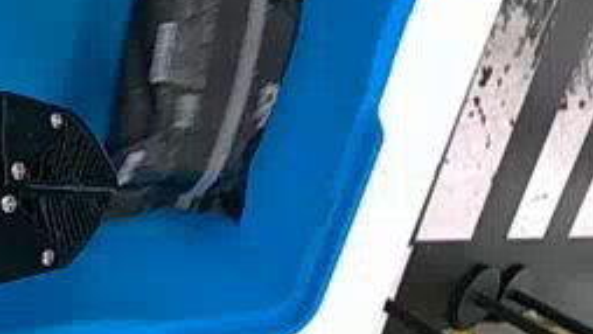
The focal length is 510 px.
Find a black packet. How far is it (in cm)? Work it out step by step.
Location: (211, 40)
Edges: (125, 65), (277, 90)
Size in pixels = √((277 - 125)² + (90 - 65)²) = 154 px
True size ≈ 7.2 cm
Distance = focal length · true size / size in pixels = 510 · 7.2 / 154 = 23.8 cm
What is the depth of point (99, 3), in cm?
21.8
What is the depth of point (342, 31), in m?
0.25
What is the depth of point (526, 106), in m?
2.01
